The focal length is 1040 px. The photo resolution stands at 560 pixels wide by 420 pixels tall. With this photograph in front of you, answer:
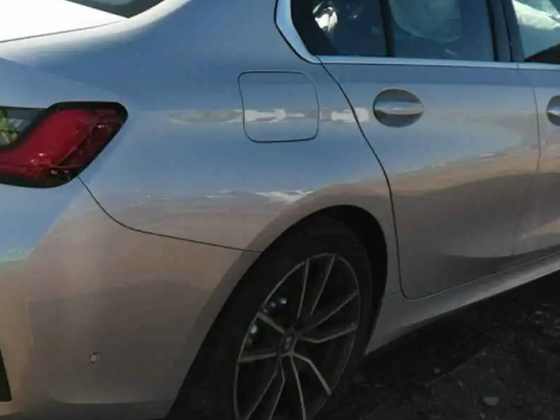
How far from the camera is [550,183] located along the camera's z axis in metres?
3.99

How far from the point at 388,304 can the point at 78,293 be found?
4.36 ft

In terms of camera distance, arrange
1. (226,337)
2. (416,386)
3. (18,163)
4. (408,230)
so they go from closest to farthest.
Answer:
(18,163) → (226,337) → (408,230) → (416,386)

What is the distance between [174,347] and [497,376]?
1877 millimetres

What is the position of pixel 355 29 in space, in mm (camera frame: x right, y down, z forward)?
(225, -541, 3110)

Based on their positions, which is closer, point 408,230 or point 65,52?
point 65,52

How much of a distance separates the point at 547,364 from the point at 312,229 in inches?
72.9

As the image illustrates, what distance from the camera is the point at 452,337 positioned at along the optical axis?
14.3 feet

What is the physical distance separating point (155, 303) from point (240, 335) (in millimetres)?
356

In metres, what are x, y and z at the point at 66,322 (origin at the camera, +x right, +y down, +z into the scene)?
(-0.48, 0.26, 2.33)

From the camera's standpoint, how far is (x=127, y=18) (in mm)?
2517

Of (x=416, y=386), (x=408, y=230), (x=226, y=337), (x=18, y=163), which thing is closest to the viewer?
(x=18, y=163)

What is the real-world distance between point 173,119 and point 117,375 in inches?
25.1

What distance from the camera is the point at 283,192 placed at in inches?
105

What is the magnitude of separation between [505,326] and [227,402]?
208 centimetres

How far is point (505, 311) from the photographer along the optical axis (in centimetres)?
475

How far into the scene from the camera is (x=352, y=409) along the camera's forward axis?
11.8 ft

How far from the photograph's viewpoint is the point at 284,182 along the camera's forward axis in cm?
268

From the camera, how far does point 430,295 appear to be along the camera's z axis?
357 centimetres

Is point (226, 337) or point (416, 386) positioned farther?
point (416, 386)

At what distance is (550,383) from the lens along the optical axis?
13.6 ft

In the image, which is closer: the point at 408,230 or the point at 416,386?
the point at 408,230

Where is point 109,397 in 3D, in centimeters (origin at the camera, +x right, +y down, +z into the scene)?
(-42, 46, 255)
